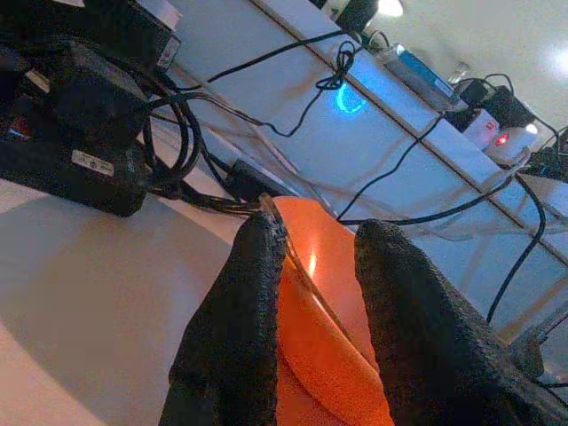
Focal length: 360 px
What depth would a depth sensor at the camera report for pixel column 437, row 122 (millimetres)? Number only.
462
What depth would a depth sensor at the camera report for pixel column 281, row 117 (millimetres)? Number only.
466
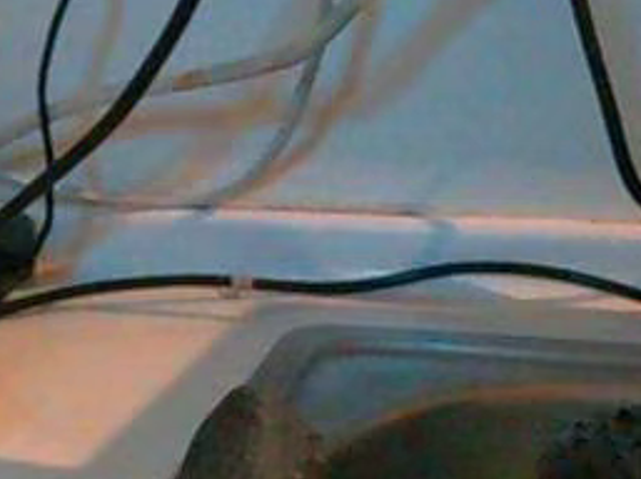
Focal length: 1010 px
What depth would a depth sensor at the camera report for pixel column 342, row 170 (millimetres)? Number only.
458
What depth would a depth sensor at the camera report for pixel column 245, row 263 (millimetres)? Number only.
455
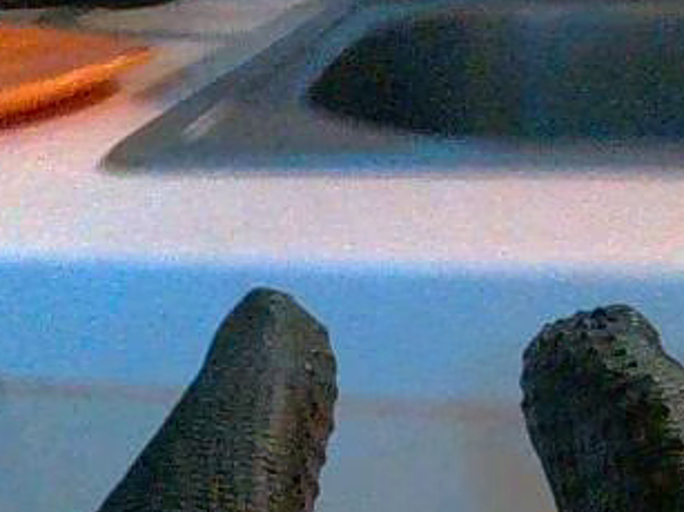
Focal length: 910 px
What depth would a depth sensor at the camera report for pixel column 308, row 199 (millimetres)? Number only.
215
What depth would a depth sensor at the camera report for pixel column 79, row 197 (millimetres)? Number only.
230
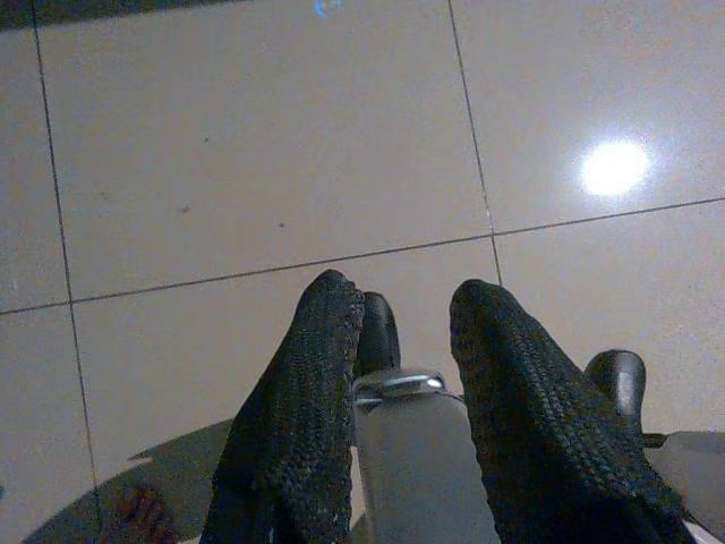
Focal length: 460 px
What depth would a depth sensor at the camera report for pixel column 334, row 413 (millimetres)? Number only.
66
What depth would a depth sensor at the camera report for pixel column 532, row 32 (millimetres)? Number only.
633
